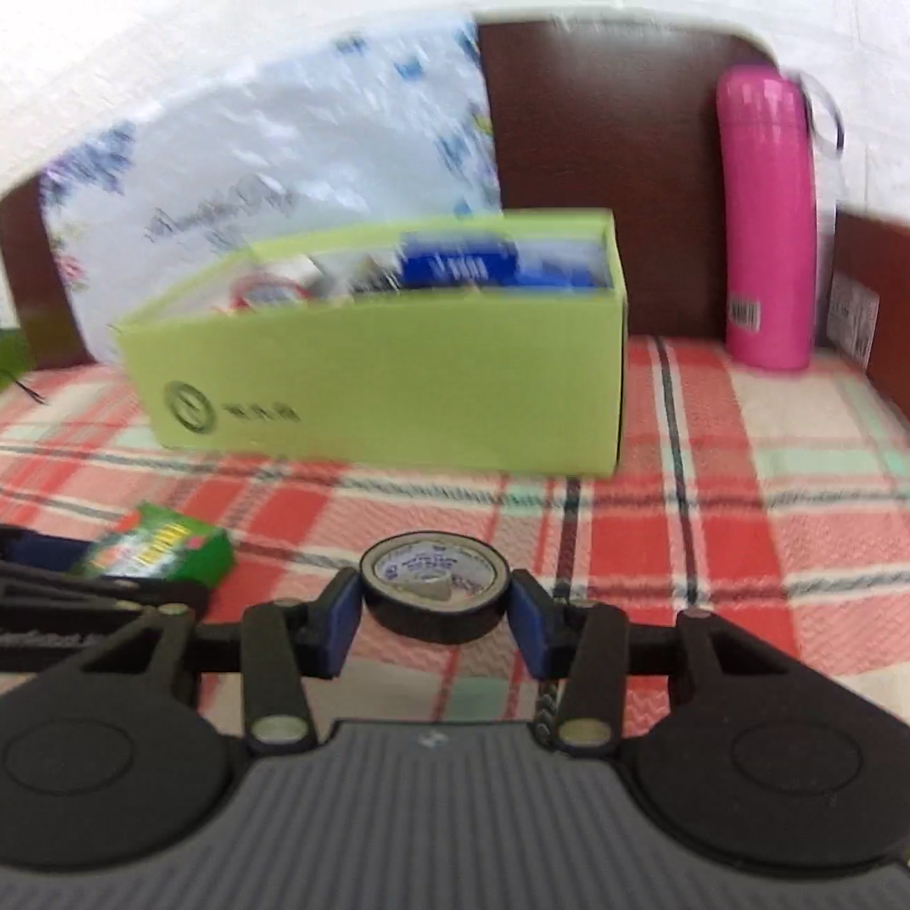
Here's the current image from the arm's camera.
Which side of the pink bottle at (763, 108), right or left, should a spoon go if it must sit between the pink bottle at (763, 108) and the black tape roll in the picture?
Left.
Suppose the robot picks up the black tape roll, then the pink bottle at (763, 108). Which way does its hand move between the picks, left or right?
Right.
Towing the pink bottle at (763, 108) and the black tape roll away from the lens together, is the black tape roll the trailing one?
Yes.
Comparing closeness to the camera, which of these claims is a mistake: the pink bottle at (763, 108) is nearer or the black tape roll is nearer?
The pink bottle is nearer.
